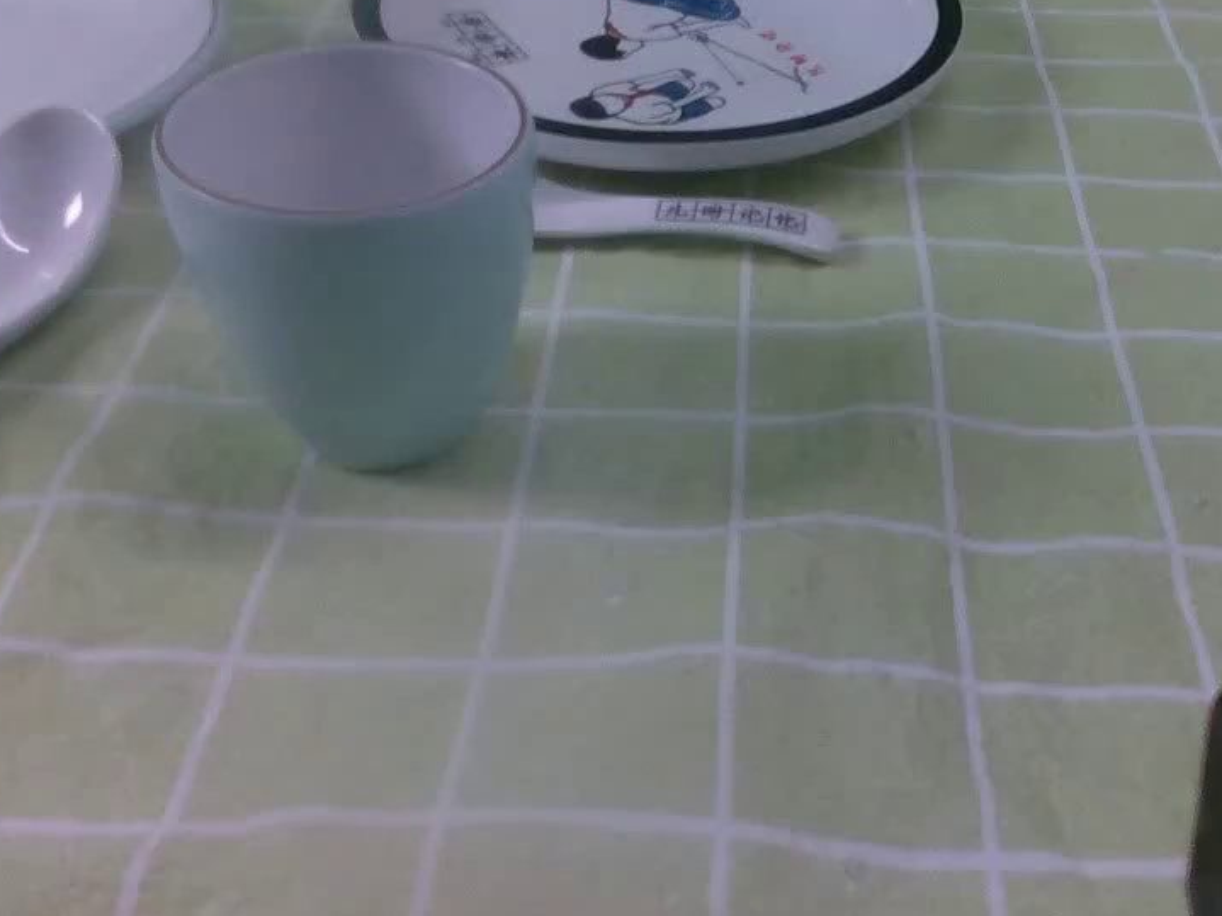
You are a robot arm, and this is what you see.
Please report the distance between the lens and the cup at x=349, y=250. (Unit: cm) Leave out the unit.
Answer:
28.4
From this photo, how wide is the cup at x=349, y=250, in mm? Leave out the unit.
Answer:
66
